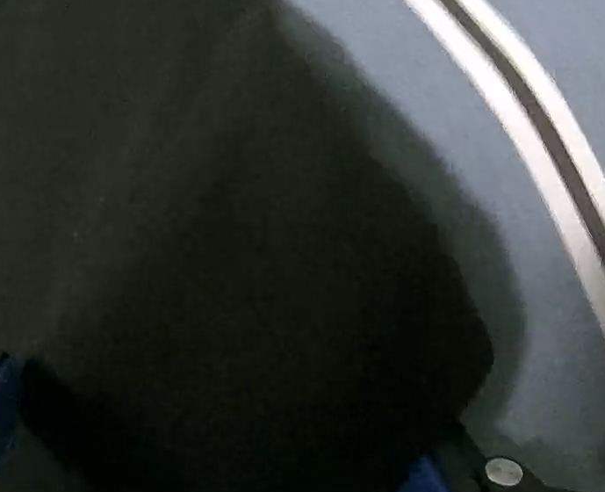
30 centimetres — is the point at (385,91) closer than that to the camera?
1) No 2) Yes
2) Yes
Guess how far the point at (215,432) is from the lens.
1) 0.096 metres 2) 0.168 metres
1) 0.096 metres
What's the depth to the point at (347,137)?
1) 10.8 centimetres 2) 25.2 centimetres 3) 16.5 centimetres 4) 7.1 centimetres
1) 10.8 centimetres
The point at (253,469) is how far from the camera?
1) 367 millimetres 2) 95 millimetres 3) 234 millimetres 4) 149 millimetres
2) 95 millimetres
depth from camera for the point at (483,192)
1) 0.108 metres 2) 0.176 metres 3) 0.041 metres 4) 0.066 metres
1) 0.108 metres
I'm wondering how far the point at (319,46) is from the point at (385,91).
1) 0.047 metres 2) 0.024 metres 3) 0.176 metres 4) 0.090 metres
2) 0.024 metres
